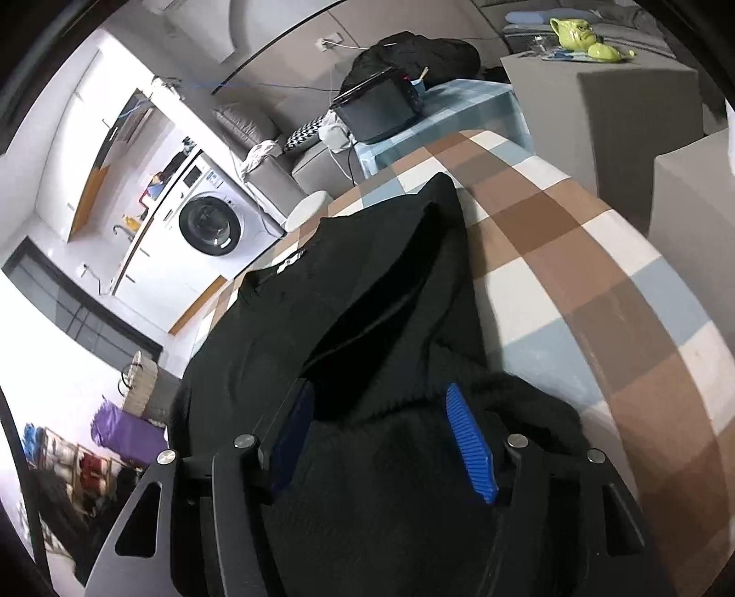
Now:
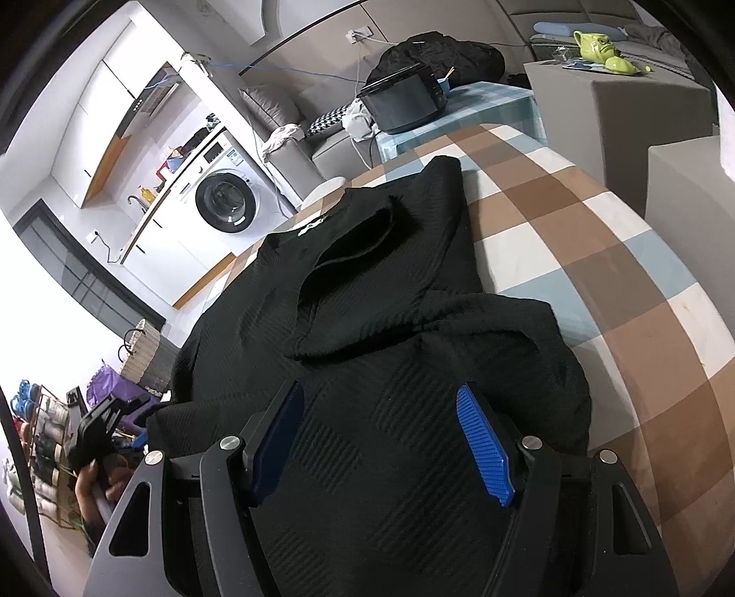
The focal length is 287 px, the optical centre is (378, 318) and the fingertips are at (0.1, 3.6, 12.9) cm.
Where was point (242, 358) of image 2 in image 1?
[234, 414]
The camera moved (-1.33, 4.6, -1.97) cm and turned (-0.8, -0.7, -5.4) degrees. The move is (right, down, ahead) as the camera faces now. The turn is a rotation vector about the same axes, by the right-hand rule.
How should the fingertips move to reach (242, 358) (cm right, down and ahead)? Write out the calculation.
Same point in image 1: (234, 414)
Lens distortion: too large to triangulate
Depth ~ 30.3 cm
Right of the camera ~ -15.8 cm
Down from the camera ~ 4.7 cm
Offset = (right, down, depth) - fingertips = (-15.8, 4.7, 30.3) - (0.1, 3.6, 12.9) = (-15.9, 1.1, 17.4) cm
Between the fingers? no
